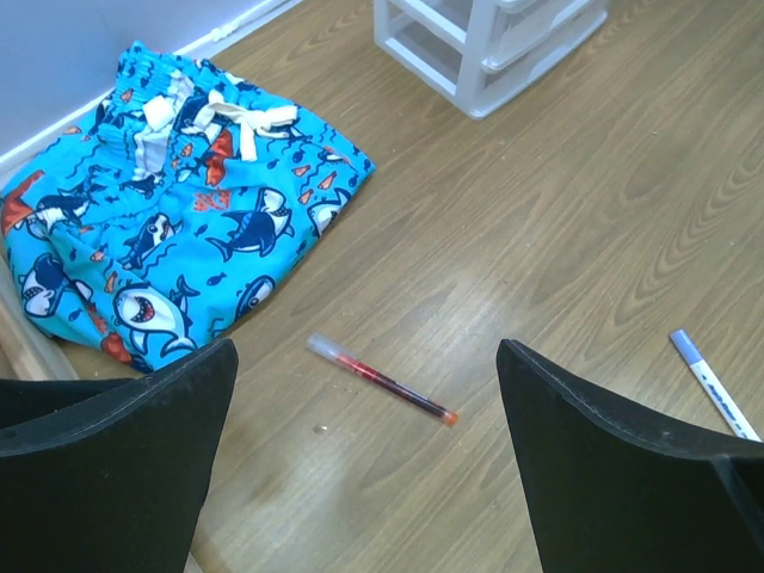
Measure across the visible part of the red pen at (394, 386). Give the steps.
Real size ≈ 14.2 cm
Endpoints: (310, 339), (456, 422)
Apparent size = √((456 - 310)² + (422 - 339)²) = 168 px
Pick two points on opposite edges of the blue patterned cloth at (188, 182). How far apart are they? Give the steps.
Real size ≈ 30.1 cm
Endpoints: (54, 334), (268, 93)
Apparent size = √((268 - 54)² + (334 - 93)²) = 322 px
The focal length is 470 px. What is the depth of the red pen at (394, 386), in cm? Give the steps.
Distance = focal length · real size / apparent size = 470 · 14.2 / 168 = 39.7 cm
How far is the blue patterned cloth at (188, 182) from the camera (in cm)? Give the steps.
Distance = focal length · real size / apparent size = 470 · 30.1 / 322 = 43.9 cm
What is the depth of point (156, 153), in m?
0.46
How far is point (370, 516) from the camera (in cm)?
36.1
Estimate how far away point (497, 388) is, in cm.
39.8
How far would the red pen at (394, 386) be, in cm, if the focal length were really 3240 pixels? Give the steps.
Distance = focal length · real size / apparent size = 3240 · 14.2 / 168 = 273.9 cm
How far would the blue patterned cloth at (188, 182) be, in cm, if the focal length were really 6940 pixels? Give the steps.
Distance = focal length · real size / apparent size = 6940 · 30.1 / 322 = 648.7 cm
